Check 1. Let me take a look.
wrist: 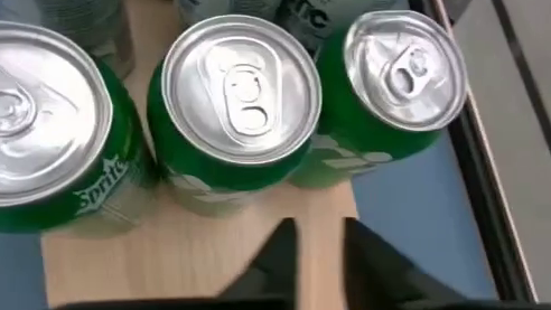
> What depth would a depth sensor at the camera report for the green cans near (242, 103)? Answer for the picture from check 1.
Around 4.8 inches.
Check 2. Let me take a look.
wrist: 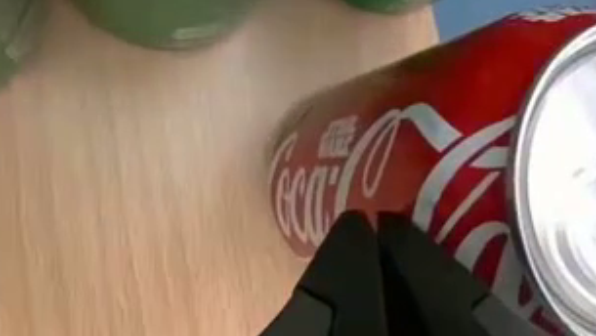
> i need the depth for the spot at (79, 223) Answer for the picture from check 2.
The camera is 7.1 inches from the spot at (79, 223).
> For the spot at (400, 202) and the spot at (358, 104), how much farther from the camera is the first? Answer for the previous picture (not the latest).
Just about 6.7 inches.
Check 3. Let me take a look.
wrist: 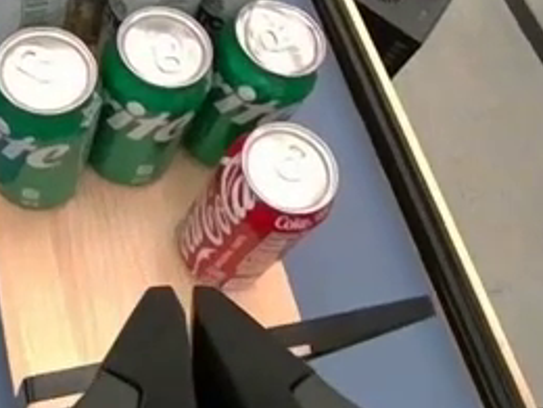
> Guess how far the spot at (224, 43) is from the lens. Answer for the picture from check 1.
5.0 inches from the camera.
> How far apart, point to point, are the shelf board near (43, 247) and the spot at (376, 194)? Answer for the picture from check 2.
My estimate is 4.0 inches.
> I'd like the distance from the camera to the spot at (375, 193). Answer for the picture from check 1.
Maybe 11.8 inches.
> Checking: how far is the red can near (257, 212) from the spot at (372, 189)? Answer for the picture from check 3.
9.2 inches or so.
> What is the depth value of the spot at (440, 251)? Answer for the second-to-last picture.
About 3.4 inches from the camera.
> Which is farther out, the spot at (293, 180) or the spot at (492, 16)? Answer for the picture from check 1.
I'd go with the spot at (492, 16).
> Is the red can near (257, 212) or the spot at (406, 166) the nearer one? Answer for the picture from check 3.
The red can near (257, 212), I think.
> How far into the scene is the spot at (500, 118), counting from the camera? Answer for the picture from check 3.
The camera is 73.6 inches from the spot at (500, 118).
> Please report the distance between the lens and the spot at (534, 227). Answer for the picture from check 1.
It's about 51.6 inches away.
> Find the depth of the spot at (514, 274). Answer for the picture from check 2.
Somewhere near 3.6 inches.
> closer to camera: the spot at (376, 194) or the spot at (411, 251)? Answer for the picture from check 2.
the spot at (411, 251)
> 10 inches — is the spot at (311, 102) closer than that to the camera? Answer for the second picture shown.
yes
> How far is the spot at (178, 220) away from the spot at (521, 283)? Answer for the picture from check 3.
52.6 inches or so.
